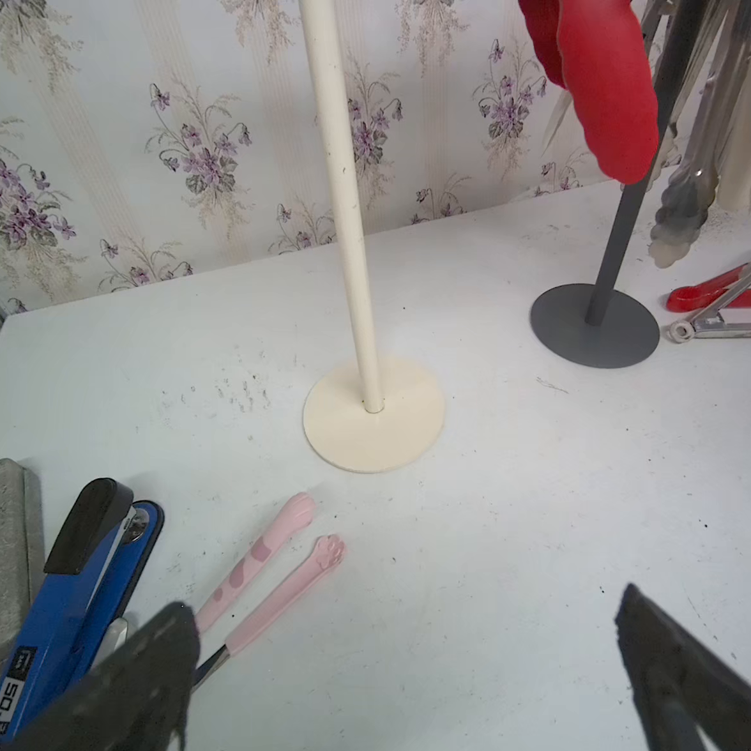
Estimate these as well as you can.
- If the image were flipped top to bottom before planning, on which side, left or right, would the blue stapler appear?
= left
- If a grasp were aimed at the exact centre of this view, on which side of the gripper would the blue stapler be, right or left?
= left
